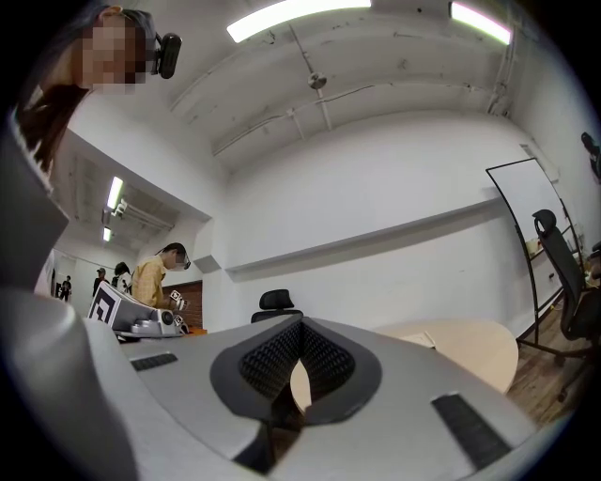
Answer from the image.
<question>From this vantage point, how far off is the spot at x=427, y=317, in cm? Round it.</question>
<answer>81 cm or so.</answer>
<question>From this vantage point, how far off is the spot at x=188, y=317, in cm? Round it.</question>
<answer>166 cm or so.</answer>
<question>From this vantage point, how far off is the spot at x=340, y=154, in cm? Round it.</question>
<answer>139 cm or so.</answer>
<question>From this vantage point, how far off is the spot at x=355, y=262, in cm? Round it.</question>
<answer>115 cm or so.</answer>
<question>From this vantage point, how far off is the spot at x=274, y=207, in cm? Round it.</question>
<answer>145 cm or so.</answer>
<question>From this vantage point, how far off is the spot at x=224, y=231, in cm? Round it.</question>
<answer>159 cm or so.</answer>
